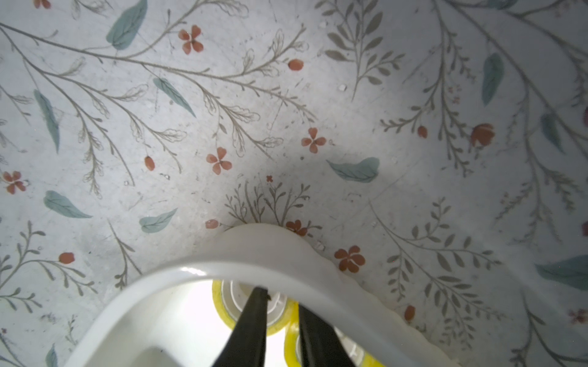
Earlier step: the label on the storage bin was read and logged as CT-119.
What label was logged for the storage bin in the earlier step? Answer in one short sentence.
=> The storage bin's label was logged as CT-119.
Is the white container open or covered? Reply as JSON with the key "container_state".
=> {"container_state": "open"}
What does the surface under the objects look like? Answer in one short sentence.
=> It is a pale surface with a printed pattern of leaves, stems and small reddish flowers.
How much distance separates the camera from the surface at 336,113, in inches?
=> 4.5
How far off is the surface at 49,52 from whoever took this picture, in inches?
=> 4.7
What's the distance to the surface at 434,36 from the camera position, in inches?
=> 4.2
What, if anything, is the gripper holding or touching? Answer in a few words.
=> Unclear; its tips are over yellow-rimmed round items
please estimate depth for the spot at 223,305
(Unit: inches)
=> 4.9
